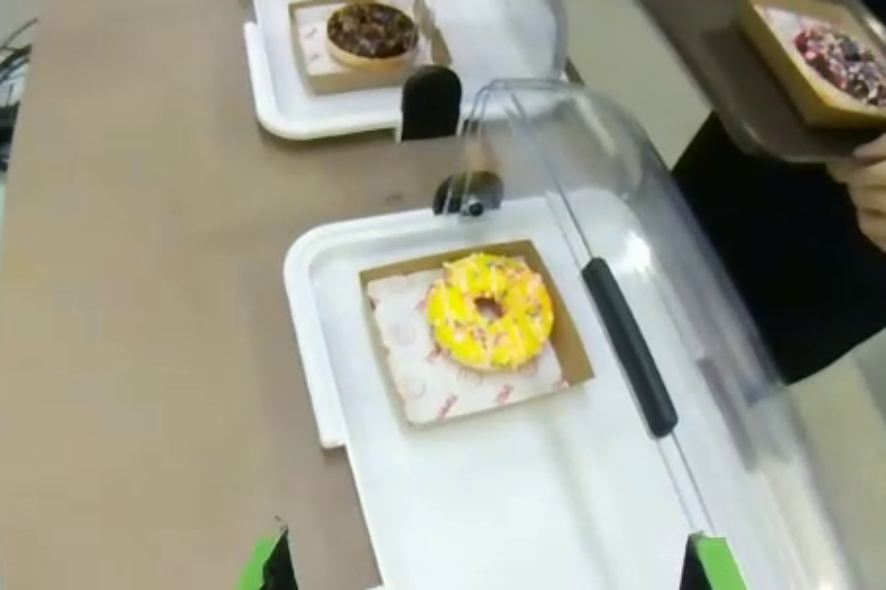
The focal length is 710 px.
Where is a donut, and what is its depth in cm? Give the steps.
Pixel: (487, 308)
Opposite edges: (427, 312), (553, 312)
Apparent size = 553 - 427 = 126 px
True size ≈ 9.4 cm
Depth = focal length × true size / apparent size = 710 × 9.4 / 126 = 53.0 cm
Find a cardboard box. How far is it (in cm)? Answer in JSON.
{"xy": [774, 16], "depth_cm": 48.7}
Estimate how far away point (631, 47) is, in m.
2.087
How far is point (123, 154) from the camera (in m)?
0.576
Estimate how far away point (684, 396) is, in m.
0.542
